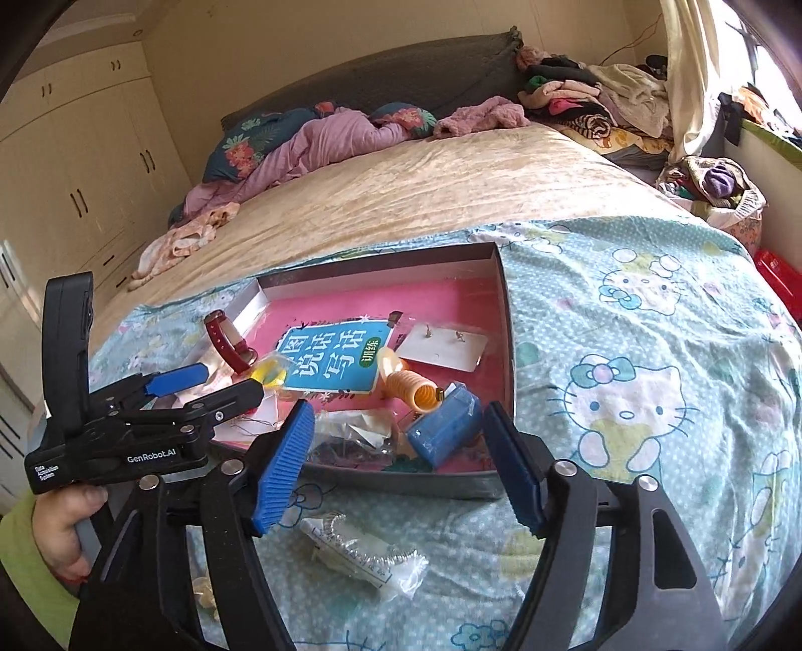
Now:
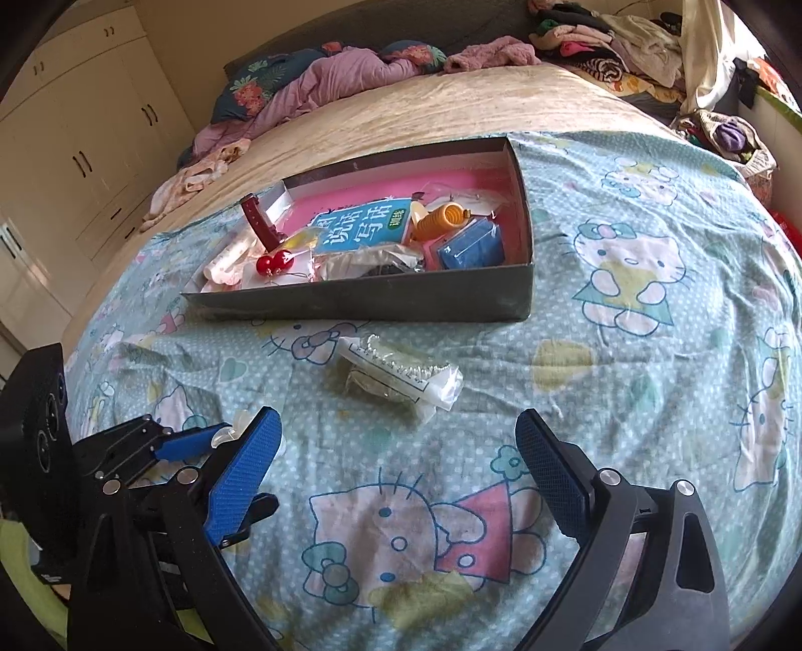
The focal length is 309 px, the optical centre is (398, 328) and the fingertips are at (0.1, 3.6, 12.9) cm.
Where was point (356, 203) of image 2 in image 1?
[330, 319]
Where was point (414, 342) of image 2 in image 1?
[381, 519]
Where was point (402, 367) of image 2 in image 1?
[365, 556]
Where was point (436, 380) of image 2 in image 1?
[399, 570]
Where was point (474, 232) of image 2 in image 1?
[449, 408]
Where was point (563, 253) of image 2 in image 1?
[550, 413]
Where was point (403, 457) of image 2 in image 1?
[368, 626]
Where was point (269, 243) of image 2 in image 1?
[237, 365]
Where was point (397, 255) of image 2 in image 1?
[361, 432]
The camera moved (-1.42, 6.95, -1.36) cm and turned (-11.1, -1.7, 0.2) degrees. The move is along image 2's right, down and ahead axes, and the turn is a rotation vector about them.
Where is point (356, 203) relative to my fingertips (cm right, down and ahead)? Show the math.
Match in image 1: (330, 319)
Lens distortion: too large to triangulate
Depth by eye ≈ 31.9 cm
Right of the camera ≈ -4.6 cm
Down from the camera ≈ -13.9 cm
From the fingertips = (right, down, depth) - fingertips = (-4.6, -13.9, 31.9) - (0.1, 3.6, 12.9) = (-4.7, -17.5, 19.0) cm
Between the fingers? no
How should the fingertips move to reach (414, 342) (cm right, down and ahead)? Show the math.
Match in image 1: (381, 519)
Lens distortion: too large to triangulate
Depth by eye ≈ 18.4 cm
Right of the camera = (x - centre x) * depth / focal length = (414 - 398) * 18.4 / 309 = 1.0 cm
Down from the camera = (y - centre y) * depth / focal length = (342 - 328) * 18.4 / 309 = 0.8 cm
From the fingertips = (right, down, depth) - fingertips = (1.0, 0.8, 18.4) - (0.1, 3.6, 12.9) = (0.9, -2.8, 5.5) cm
Between the fingers? no
